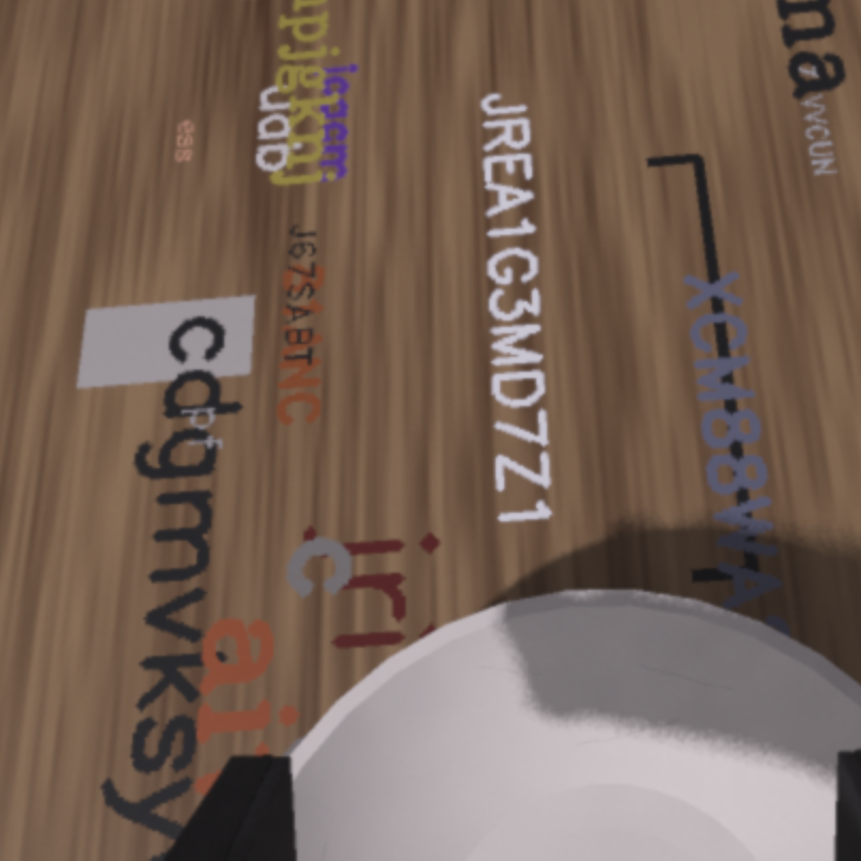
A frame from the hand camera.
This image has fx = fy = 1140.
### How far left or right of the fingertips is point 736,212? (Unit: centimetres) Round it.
right by 4 centimetres

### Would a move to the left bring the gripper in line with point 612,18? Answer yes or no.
no

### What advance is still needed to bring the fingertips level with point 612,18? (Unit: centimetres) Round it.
~19 centimetres

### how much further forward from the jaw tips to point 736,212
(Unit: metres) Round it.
~0.15 metres

